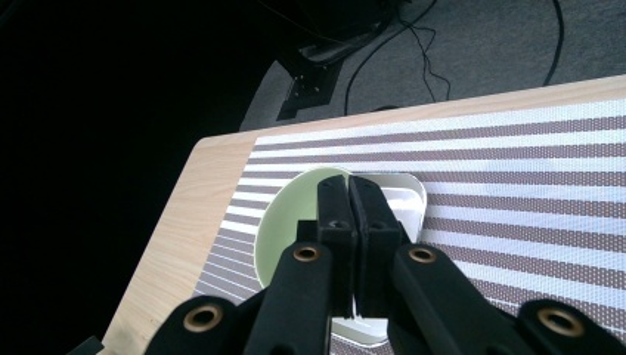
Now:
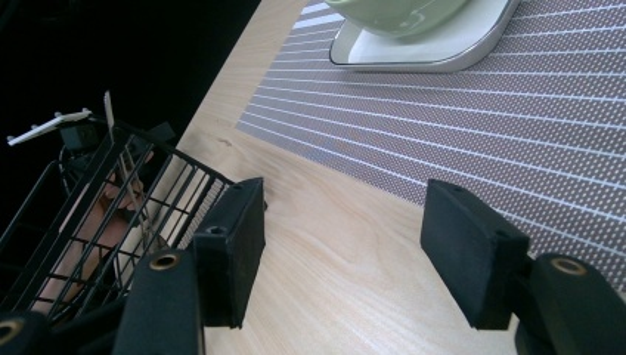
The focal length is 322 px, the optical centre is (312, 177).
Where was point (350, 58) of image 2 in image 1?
hidden
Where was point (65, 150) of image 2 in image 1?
out of view
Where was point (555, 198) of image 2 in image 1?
out of view
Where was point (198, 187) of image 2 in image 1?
out of view
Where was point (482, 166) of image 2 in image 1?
out of view
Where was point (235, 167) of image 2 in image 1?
out of view
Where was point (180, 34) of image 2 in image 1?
[86, 177]
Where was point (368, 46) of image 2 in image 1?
hidden
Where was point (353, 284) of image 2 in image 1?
out of view
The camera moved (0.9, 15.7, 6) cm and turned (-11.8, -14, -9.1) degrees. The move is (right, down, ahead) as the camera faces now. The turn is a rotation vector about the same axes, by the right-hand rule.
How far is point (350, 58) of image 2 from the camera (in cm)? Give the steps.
Match in image 1: hidden, so can't triangulate
Depth: about 29.0 cm
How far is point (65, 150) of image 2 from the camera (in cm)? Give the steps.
Match in image 1: out of view, so can't triangulate
Depth: about 41.2 cm
